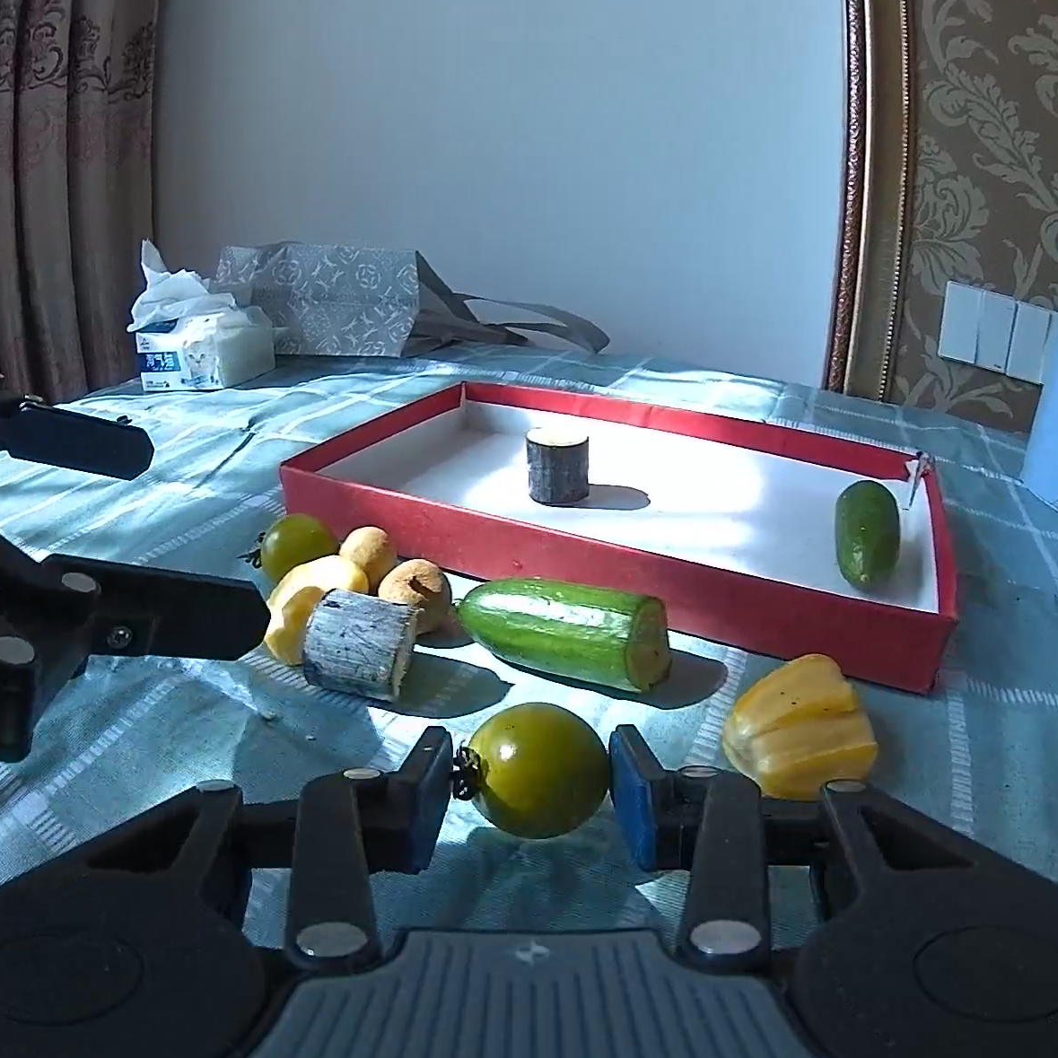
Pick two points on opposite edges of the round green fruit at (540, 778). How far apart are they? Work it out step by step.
Real size ≈ 2.8 cm
Edge pixels: (526, 703), (551, 836)
Size in the image = √((551 − 526)² + (836 − 703)²) = 135 px
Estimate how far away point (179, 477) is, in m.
0.40
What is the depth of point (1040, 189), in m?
0.48
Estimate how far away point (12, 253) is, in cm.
76.6
